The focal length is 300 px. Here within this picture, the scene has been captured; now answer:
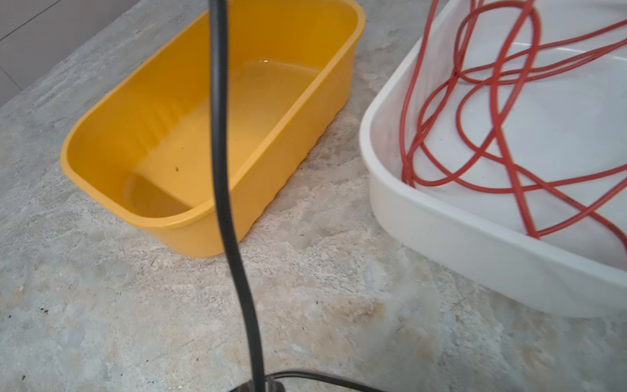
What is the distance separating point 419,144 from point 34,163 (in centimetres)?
40.2

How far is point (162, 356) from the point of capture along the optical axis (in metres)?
0.176

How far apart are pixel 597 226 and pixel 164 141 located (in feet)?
1.080

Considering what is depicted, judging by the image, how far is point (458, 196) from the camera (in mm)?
228

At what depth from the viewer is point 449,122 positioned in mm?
270

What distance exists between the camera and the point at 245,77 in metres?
0.335

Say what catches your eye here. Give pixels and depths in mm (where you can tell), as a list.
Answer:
- table (36,312): 198 mm
- black cable (221,126)

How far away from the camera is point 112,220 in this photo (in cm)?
24.5

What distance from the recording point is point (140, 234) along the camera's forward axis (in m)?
0.233

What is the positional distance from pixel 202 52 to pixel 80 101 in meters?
0.202

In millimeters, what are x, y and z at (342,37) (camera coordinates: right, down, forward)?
(21, -127, 284)

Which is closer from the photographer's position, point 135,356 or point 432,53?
point 135,356

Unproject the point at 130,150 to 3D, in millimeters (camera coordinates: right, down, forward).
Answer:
(-171, -39, 260)

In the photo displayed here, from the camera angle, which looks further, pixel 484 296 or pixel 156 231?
pixel 484 296

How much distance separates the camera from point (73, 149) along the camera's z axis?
0.687 feet

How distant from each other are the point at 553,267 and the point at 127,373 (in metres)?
0.233

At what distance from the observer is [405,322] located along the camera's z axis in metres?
0.183

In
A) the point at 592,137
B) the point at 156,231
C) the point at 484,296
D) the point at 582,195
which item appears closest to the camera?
the point at 156,231
